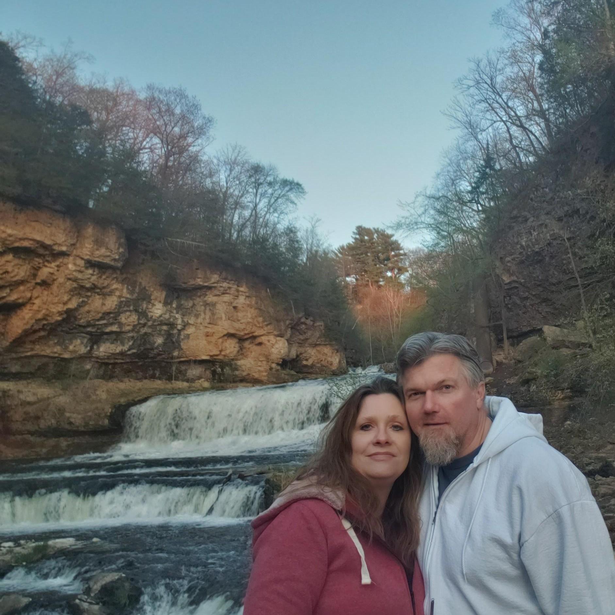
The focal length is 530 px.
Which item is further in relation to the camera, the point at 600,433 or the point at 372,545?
the point at 600,433

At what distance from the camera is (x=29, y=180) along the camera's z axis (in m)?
15.6

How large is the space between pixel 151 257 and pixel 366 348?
12412 millimetres

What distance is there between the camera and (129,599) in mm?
5199

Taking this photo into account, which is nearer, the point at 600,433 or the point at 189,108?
the point at 600,433

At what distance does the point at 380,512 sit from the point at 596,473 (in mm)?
6779

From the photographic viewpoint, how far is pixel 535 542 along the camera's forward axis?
5.04ft

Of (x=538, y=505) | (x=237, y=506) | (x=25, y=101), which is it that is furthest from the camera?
(x=25, y=101)

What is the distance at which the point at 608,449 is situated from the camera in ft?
26.7

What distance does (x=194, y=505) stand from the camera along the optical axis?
825 centimetres

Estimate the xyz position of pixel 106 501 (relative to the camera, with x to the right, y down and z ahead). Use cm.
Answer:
(-332, 320, 874)

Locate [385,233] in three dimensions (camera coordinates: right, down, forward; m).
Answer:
(6.50, -6.12, 44.03)

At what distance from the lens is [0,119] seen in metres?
15.8

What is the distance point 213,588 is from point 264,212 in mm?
22627

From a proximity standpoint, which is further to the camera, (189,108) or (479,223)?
(189,108)

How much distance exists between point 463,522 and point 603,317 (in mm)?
11528

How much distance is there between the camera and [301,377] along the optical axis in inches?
855

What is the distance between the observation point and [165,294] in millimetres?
19188

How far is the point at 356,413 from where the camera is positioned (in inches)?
73.4

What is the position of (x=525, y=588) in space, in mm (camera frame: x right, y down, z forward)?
(661, 851, 1607)

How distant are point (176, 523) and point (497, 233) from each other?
13.2m

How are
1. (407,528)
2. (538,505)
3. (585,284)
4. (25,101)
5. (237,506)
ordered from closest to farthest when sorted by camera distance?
(538,505) < (407,528) < (237,506) < (585,284) < (25,101)

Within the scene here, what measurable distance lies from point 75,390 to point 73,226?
5115 mm
